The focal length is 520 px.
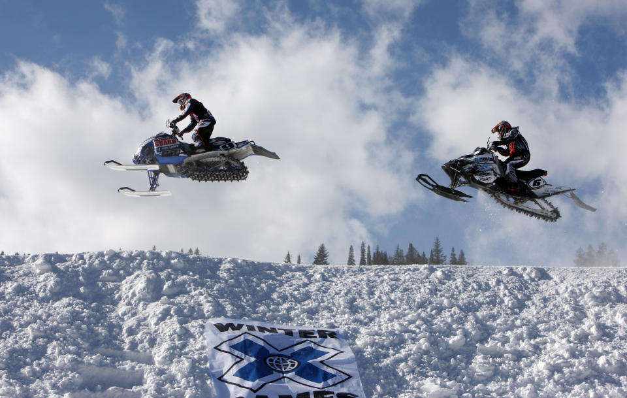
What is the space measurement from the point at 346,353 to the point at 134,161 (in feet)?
28.4

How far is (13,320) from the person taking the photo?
10.4 meters

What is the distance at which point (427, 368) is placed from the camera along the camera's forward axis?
407 inches

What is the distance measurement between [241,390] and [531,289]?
7.88 metres

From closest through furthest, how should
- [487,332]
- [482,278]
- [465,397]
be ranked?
[465,397]
[487,332]
[482,278]

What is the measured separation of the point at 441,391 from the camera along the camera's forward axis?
31.7 feet

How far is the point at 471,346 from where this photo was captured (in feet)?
36.0

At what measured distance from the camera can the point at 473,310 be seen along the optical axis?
12234 mm

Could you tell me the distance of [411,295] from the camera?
12797mm

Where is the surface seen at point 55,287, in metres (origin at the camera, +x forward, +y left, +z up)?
(11.68, 5.80, -2.00)

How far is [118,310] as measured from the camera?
11.4m

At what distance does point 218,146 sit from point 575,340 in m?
10.2

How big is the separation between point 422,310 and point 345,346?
2365 mm

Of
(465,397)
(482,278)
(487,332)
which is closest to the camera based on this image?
(465,397)

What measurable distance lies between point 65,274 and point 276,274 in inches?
202

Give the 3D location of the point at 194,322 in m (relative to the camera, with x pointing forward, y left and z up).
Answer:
(11.03, 2.52, -2.62)

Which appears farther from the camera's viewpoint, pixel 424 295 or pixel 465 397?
pixel 424 295

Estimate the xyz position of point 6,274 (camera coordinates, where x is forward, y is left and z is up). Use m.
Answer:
(12.12, 7.16, -1.75)

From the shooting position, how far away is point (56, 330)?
10.3 m

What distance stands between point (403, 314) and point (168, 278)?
569 centimetres

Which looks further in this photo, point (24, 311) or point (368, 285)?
point (368, 285)

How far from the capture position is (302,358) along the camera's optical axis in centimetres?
1016

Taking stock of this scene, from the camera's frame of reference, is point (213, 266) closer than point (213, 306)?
No
